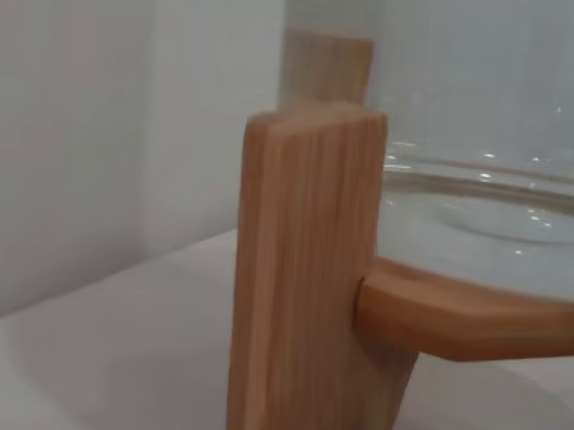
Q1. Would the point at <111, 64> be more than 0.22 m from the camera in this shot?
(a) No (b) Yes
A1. b

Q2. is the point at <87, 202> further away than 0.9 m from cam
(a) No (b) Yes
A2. a

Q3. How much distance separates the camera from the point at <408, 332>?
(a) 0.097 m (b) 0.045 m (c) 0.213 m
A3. c

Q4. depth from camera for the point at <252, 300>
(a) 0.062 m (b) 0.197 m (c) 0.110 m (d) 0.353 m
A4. b

